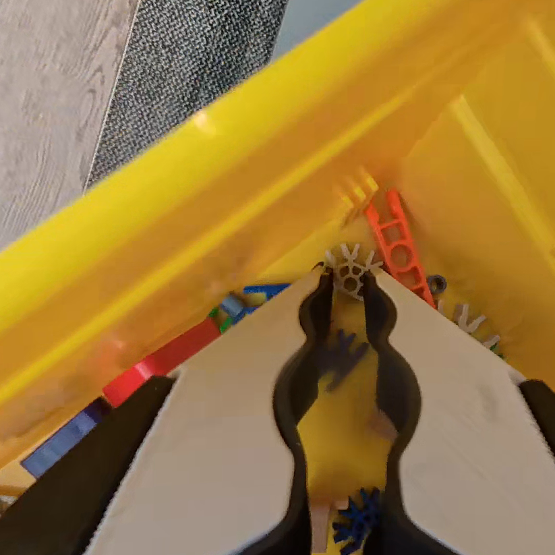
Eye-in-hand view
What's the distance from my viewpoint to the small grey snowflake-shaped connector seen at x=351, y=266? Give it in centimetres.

Approx. 15.4 centimetres.

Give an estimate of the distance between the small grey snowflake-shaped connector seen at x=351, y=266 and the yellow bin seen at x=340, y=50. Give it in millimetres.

Approx. 100 millimetres.

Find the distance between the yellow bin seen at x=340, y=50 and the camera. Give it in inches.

Approx. 2.3 inches.

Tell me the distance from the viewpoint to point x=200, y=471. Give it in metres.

Approx. 0.079 metres.

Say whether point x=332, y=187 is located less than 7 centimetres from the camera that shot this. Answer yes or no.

No.

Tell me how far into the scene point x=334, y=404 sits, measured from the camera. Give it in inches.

Approx. 6.1 inches.

